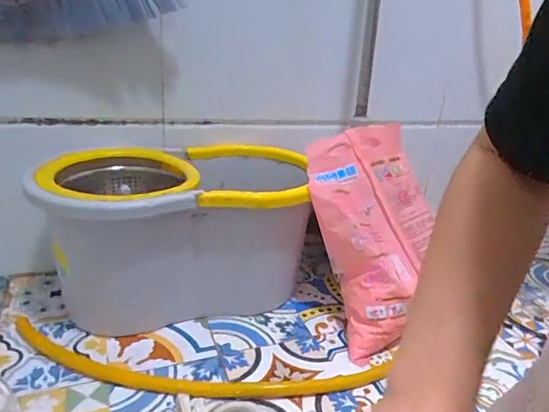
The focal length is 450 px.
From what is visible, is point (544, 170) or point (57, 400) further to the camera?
point (57, 400)

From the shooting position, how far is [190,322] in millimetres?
719

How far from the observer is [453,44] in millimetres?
926

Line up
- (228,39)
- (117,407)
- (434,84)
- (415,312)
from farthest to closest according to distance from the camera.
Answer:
(434,84) → (228,39) → (117,407) → (415,312)

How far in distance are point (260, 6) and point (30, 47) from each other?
1.209ft

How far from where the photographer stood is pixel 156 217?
606 mm

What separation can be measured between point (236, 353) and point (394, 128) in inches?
18.42

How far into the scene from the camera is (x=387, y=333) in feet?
2.146

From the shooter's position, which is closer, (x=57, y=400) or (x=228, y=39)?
(x=57, y=400)

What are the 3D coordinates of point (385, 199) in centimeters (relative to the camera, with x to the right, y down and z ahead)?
(18.3, -1.1, 74.0)

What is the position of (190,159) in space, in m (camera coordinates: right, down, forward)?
(-0.143, -0.079, 0.782)

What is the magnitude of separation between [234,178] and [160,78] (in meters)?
0.210

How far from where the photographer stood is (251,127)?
2.758 ft

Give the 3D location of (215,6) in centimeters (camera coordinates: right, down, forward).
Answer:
(-9.4, -32.1, 73.8)

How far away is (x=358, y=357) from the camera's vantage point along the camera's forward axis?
0.658 metres

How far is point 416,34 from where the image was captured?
2.835ft

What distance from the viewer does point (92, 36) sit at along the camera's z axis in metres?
0.684

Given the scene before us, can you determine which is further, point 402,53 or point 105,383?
point 402,53

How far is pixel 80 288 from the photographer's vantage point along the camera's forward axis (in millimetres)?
644

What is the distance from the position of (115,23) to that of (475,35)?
0.722 m

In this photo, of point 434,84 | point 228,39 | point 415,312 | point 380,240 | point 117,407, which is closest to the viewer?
point 415,312

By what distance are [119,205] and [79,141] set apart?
0.835ft

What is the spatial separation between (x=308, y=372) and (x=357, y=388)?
0.236 ft
